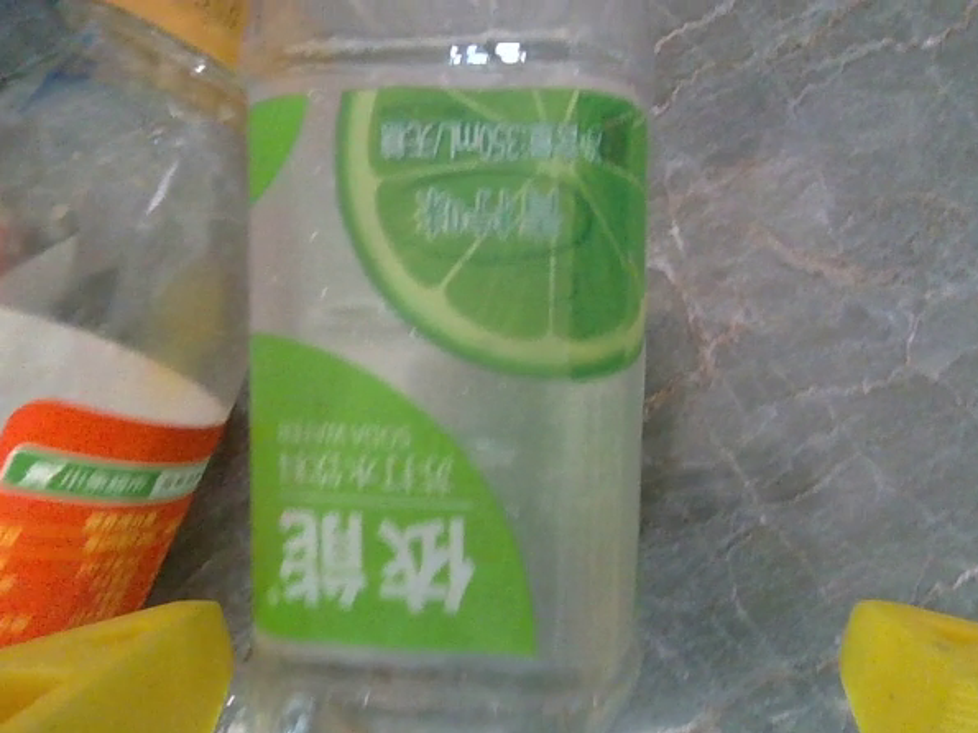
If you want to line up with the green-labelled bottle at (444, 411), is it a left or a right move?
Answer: I'm going with left.
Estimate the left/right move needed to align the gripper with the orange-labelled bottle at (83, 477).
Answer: From here, 7.1 cm left.
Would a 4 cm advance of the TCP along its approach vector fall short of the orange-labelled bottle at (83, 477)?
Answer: no
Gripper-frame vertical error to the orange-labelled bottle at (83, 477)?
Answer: Looks like 1.6 cm up.
